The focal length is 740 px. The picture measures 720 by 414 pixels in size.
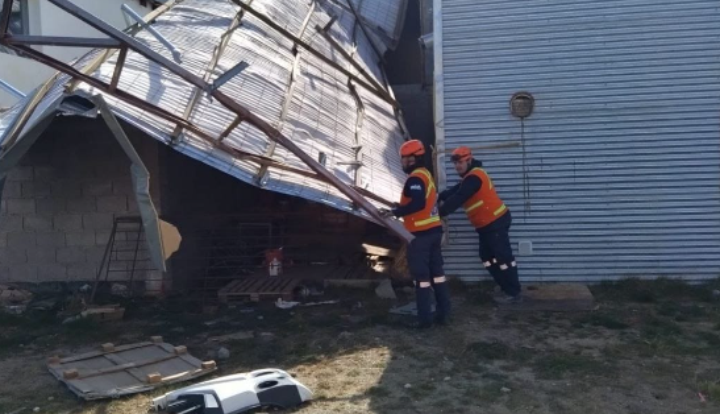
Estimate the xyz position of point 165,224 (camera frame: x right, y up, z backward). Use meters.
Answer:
(-2.00, -0.18, -7.56)

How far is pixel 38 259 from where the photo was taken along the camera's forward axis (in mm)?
9737

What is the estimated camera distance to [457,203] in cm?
823

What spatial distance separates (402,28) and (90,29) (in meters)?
6.43

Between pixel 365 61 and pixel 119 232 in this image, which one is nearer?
pixel 119 232

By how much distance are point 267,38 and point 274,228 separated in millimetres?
2736

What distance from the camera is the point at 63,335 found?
784 cm

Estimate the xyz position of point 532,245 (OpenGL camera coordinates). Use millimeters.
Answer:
(2168, -487, -9376)

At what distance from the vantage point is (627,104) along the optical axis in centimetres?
928

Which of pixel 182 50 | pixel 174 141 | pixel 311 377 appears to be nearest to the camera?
pixel 311 377

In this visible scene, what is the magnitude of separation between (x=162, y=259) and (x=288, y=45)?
4.60m

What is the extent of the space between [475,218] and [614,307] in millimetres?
1821

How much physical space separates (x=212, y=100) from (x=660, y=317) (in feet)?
17.7

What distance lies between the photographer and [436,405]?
18.4ft

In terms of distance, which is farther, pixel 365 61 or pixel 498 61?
pixel 365 61

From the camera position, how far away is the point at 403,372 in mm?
6362

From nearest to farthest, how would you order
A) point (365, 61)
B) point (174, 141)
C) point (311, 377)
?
point (311, 377) → point (174, 141) → point (365, 61)

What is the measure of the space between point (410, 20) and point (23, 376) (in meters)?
12.1

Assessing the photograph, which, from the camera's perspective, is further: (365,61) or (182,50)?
(365,61)

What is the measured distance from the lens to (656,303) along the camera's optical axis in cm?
857

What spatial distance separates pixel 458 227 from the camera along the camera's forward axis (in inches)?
369

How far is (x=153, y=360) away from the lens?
6671 mm

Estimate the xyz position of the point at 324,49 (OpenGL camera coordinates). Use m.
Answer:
(-0.56, 2.49, -11.62)
